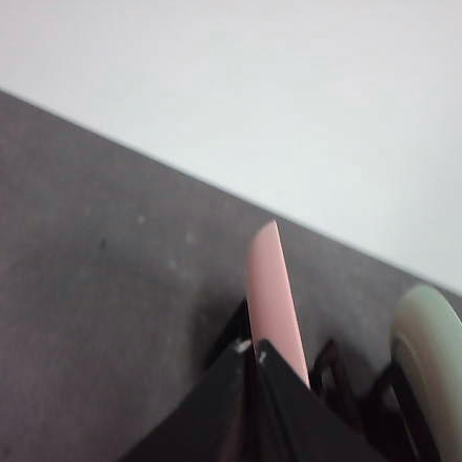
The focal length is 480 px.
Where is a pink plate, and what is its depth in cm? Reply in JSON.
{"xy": [275, 305], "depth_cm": 27.7}
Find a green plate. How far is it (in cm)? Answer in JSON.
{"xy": [448, 388], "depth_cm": 32.0}
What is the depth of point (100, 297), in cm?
43.0
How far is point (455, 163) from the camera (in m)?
0.746
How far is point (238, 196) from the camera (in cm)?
76.3
